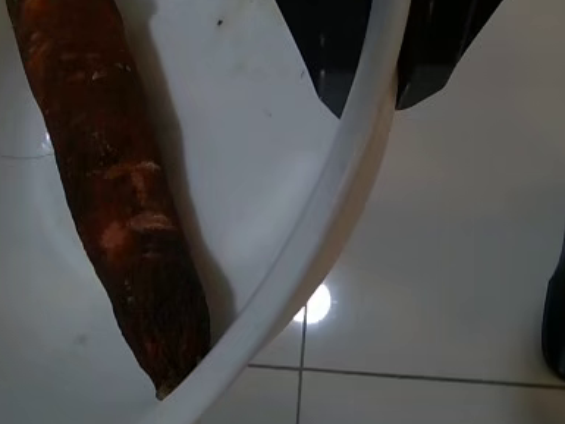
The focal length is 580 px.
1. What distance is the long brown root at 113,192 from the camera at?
12.4cm
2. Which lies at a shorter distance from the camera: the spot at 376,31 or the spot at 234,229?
The spot at 376,31
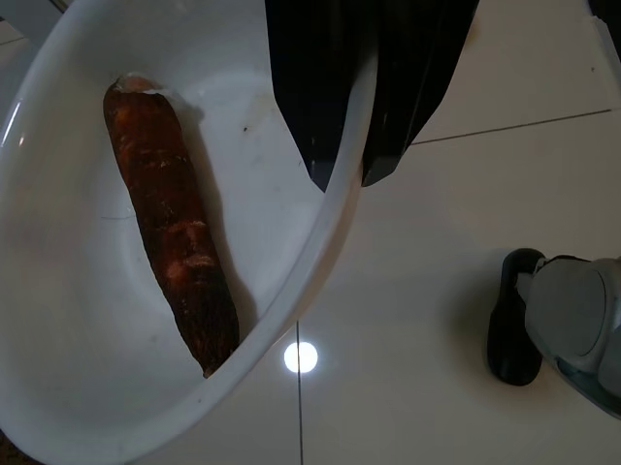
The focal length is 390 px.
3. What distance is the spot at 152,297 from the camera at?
15.2cm
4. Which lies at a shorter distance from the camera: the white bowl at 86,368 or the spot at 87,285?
The white bowl at 86,368
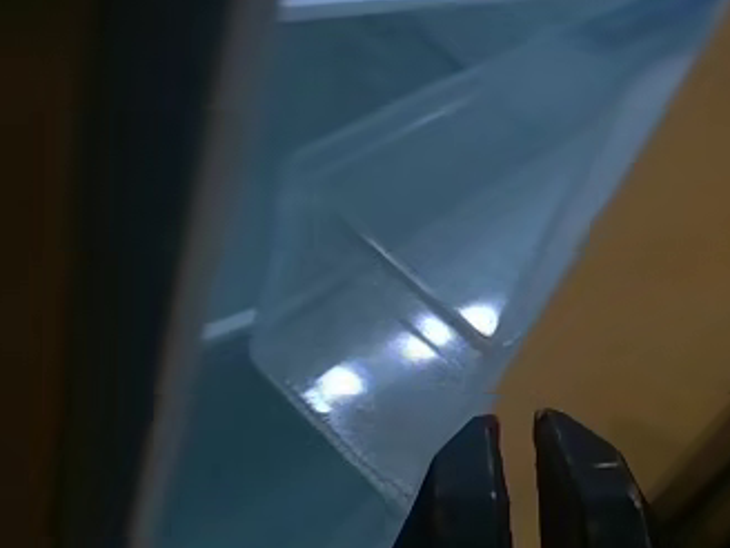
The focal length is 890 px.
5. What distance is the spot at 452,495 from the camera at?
8.3cm
